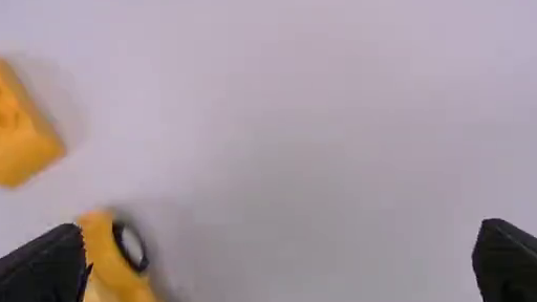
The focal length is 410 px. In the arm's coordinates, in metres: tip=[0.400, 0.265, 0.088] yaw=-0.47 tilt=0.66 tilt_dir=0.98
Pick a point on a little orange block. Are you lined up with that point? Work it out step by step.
Little orange block: pixel (5, 127)
Going straight down, the gripper lands at: (262, 208)
Offset right in the image ≈ -0.121 m
Offset up in the image ≈ 0.039 m
Image right, in the arm's axes = (cos(yaw), sin(yaw)) = (cos(-0.47), sin(-0.47)) = (0.892, -0.453)
Image up, in the arm's axes = (-sin(yaw), cos(yaw)) = (0.453, 0.892)
Move = offset right × image right + offset up × image up = -0.121 × (0.892, -0.453) + 0.039 × (0.453, 0.892) = (-0.090, 0.090) m
New position = tip + move = (0.400, 0.265) + (-0.090, 0.090) = (0.310, 0.355) m
Distance to move = √((-0.090)² + 0.090²) = 0.127 m
Lined up (within 0.02 m)? 0.127 ≥ 0.02, so no
